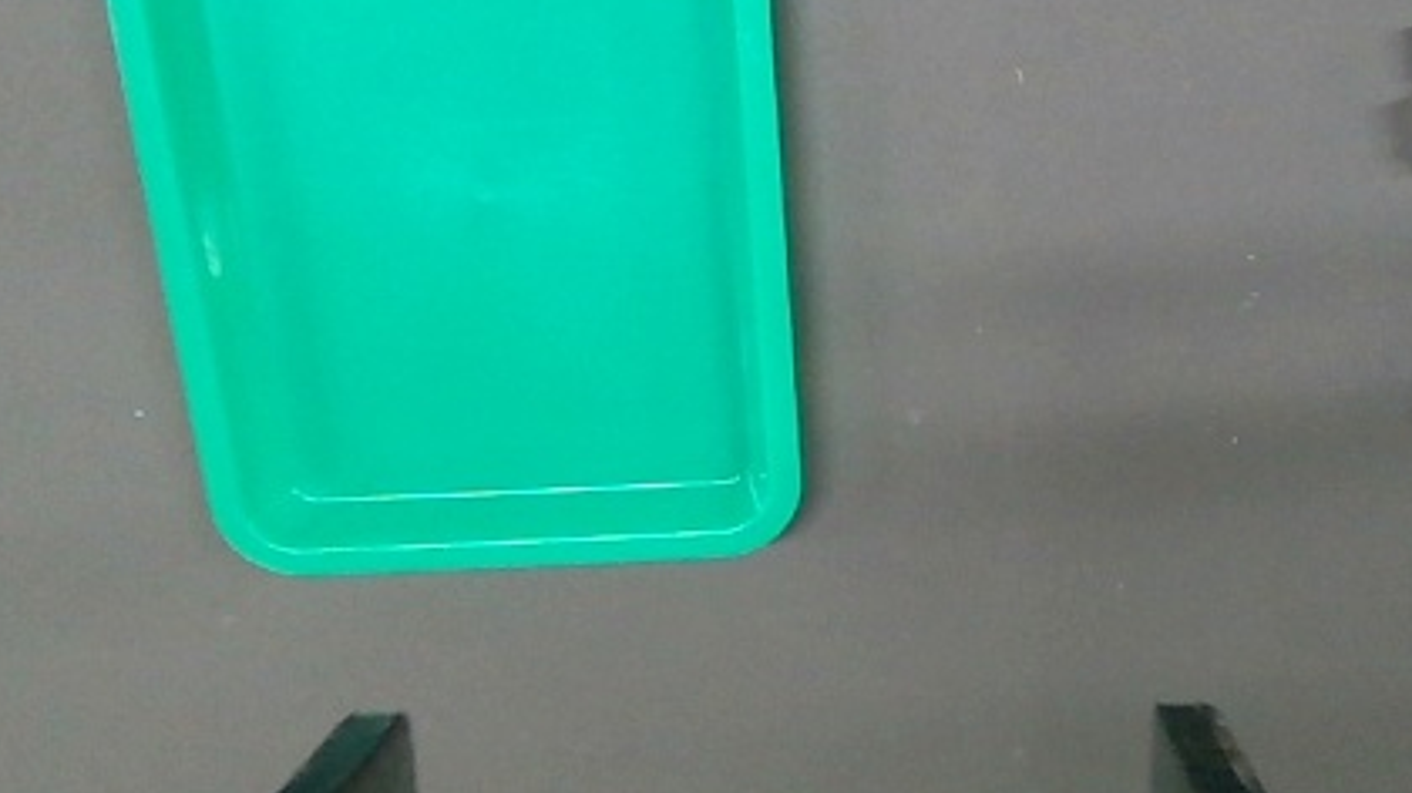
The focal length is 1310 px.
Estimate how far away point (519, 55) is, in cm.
55.0
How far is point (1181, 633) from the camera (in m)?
0.629
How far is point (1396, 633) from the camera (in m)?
0.631
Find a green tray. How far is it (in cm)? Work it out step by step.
Pixel: (445, 25)
Endpoints: (145, 195), (779, 153)
Size in pixels = √((779 - 145)² + (195 - 153)²) = 635 px
True size ≈ 26.5 cm
Distance from the camera = focal length × true size / size in pixels = 1310 × 26.5 / 635 = 54.7 cm
